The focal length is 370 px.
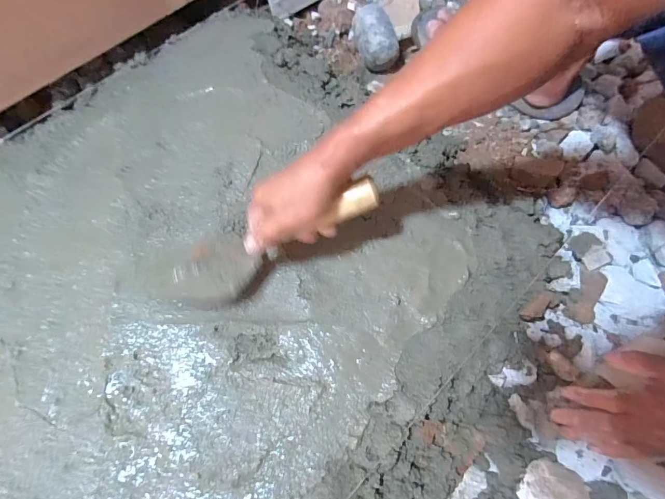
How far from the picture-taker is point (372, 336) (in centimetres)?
40.3

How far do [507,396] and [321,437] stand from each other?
0.715ft

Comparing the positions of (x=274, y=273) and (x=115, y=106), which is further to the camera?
(x=115, y=106)

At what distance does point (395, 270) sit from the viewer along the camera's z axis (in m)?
0.434

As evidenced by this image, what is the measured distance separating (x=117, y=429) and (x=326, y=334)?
0.225 metres

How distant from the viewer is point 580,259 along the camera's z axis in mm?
494

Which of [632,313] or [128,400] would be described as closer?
[128,400]

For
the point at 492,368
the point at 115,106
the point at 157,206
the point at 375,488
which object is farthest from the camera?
the point at 115,106

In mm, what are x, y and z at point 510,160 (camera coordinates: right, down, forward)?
(262, -132, 551)

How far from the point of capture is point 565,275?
44.1cm

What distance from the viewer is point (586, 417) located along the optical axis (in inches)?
15.15

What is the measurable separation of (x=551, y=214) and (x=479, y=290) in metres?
0.199

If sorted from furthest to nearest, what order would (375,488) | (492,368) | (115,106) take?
1. (115,106)
2. (492,368)
3. (375,488)

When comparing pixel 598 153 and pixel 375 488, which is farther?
pixel 598 153

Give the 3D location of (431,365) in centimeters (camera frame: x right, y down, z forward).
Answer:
(10.5, 12.3, 39.7)

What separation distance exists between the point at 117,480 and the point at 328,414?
0.206m

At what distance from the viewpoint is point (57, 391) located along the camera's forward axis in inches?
14.92

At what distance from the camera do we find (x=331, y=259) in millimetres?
440

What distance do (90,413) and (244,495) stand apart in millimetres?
174

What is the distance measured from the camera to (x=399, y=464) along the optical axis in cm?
36.9

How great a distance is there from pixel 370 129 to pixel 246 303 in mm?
235

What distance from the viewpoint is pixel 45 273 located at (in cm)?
42.9

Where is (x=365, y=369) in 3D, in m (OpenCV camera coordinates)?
(0.034, 0.124, 0.390)
